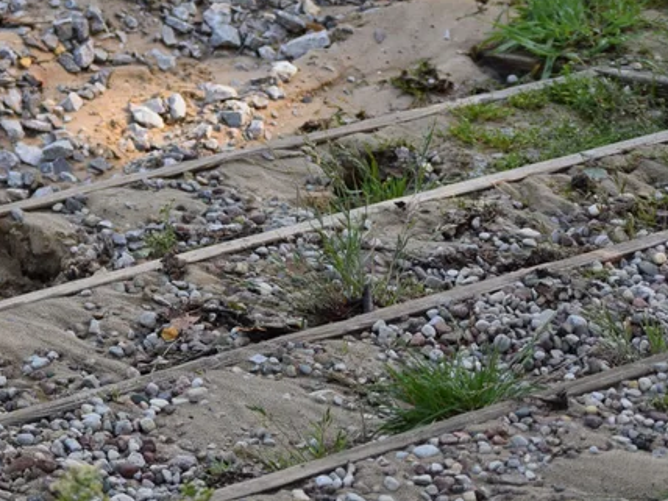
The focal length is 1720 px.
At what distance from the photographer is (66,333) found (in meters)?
4.74

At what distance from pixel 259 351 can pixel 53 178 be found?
5.67 ft

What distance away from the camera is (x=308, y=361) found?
4.51 meters

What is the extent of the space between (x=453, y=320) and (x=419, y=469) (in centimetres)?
78

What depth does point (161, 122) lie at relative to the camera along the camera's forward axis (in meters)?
6.34

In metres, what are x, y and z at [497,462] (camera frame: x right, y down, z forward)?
(0.37, 0.49, 3.99)

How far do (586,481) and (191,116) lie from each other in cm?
289

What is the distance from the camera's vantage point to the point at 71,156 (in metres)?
6.10

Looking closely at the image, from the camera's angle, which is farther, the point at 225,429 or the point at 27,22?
the point at 27,22

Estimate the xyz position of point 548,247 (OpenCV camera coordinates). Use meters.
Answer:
(0.62, -0.01, 5.12)

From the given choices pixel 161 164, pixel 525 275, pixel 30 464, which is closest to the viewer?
pixel 30 464

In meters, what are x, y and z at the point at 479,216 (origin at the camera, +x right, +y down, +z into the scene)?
(0.44, -0.10, 5.27)

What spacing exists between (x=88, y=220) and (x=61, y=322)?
673 millimetres

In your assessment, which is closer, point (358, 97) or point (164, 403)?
point (164, 403)

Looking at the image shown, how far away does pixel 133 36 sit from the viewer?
671 centimetres

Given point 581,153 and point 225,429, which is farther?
point 581,153

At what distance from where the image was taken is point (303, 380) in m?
4.44

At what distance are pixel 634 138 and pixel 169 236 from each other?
166 centimetres

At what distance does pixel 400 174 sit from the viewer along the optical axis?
5.74m

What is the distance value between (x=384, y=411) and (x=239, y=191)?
149 centimetres

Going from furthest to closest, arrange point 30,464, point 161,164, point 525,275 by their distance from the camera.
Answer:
point 161,164
point 525,275
point 30,464

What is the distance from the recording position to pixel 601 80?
6.32m

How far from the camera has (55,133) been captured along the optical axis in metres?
6.19
